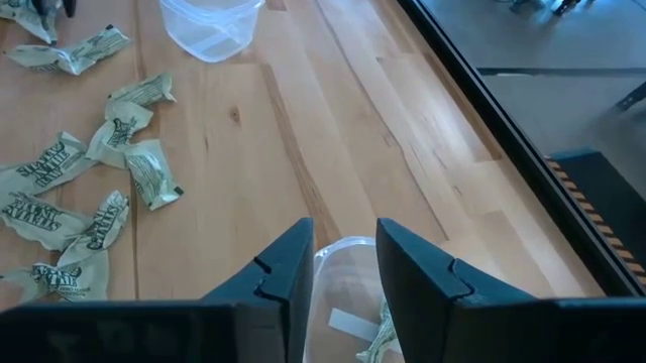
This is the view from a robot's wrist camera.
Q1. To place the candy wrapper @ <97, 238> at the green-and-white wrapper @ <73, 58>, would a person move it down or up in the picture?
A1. up

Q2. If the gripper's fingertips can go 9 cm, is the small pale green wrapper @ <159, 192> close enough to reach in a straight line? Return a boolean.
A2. False

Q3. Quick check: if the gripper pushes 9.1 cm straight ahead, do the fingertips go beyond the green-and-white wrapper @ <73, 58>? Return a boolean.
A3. False

